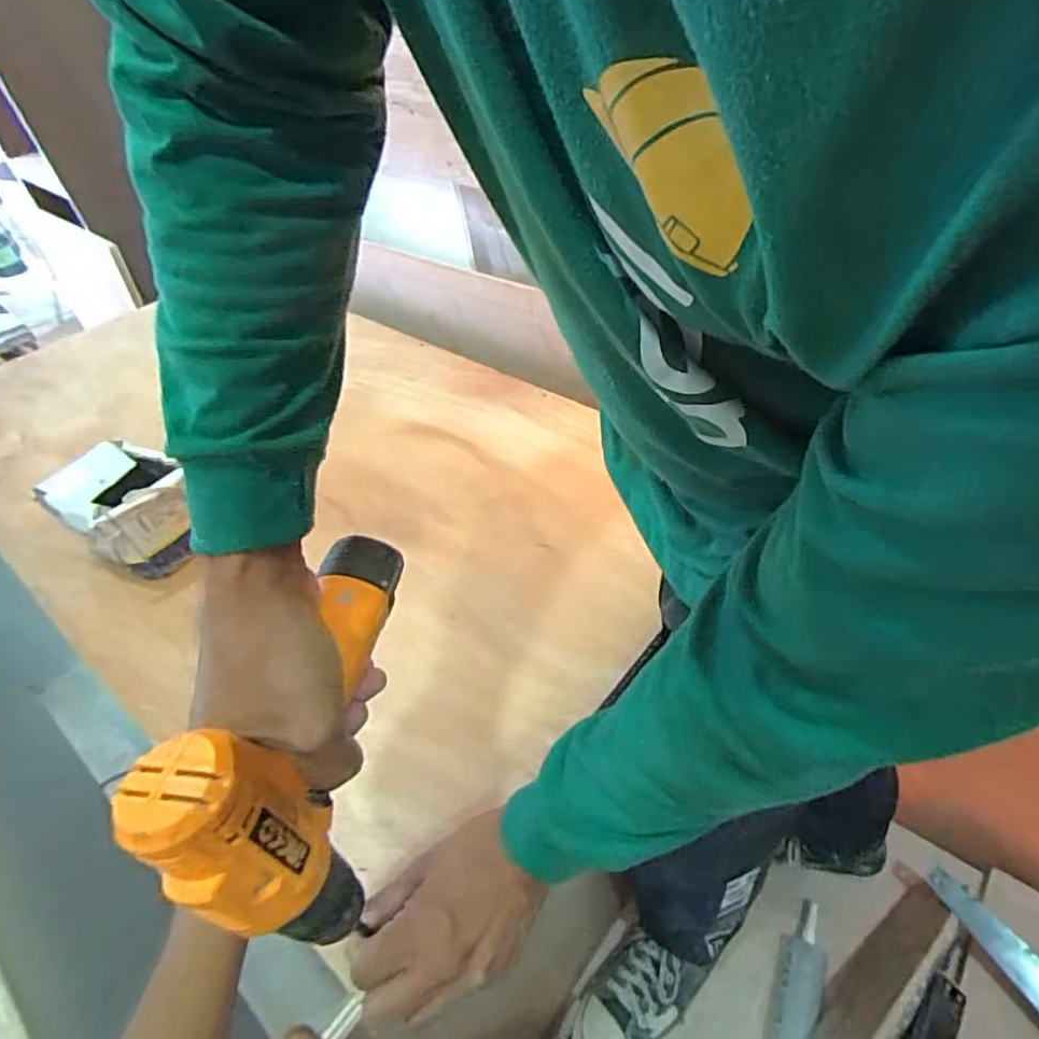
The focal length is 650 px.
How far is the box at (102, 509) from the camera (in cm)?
74.3
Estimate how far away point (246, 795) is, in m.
0.34
